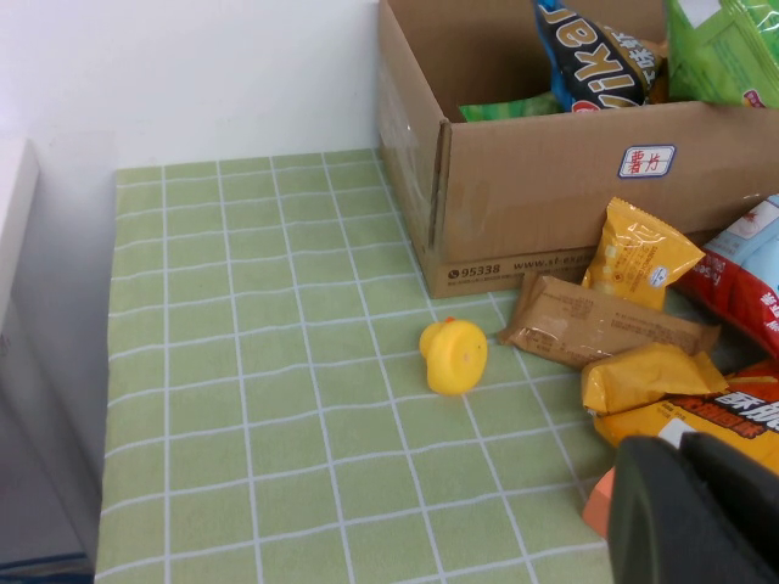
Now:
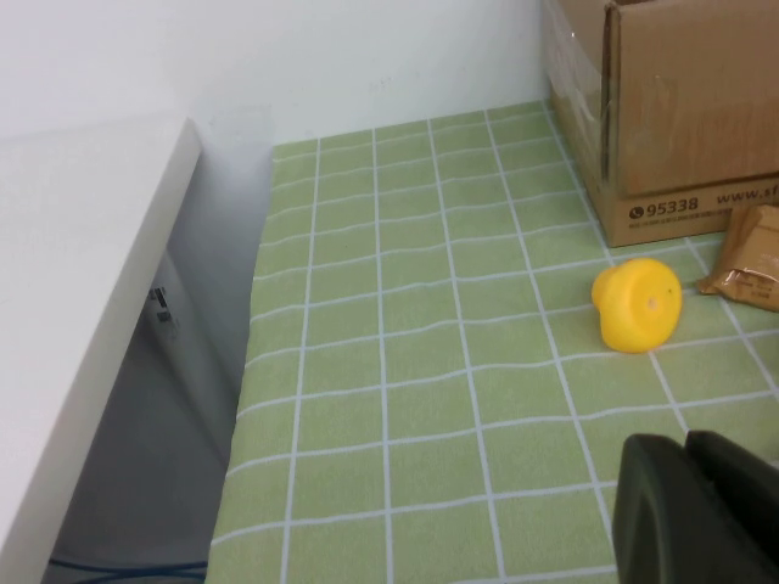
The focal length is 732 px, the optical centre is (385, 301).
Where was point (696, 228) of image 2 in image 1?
[497, 285]
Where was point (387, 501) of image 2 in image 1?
[255, 532]
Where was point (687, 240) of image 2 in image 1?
[490, 295]
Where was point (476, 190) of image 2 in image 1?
[318, 235]
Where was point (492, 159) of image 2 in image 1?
[331, 205]
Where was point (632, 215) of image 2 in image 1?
[450, 276]
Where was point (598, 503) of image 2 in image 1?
[425, 523]
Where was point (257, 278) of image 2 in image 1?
[112, 314]
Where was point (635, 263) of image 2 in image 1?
[455, 324]
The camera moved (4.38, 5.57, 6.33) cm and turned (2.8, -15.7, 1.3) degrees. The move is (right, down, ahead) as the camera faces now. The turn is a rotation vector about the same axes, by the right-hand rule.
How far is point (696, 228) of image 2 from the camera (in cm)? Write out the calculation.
Same point in image 1: (497, 285)
Lens distortion: small
Without the rotation = (497, 285) rotated by (-2.8, 15.7, -1.3) degrees = (717, 316)
Parallax in y = 316 - 228 = 88 px
Pixels from centre = 316 - 301 = 15 px
Depth = (focal length * move down - pixels from centre * move ahead) / parallax = (732 * 5.57 - 15 * 6.33) / 88 = (4077.24 - 94.95) / 88 = 3982.29 / 88 = 45.3 cm
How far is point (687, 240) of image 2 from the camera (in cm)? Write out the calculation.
Same point in image 1: (490, 295)
Lens distortion: small
Without the rotation = (490, 295) rotated by (-2.8, 15.7, -1.3) degrees = (709, 327)
Parallax in y = 327 - 240 = 87 px
Pixels from centre = 327 - 301 = 26 px
Depth = (focal length * move down - pixels from centre * move ahead) / parallax = (732 * 5.57 - 26 * 6.33) / 87 = (4077.24 - 164.58) / 87 = 3912.66 / 87 = 45.0 cm
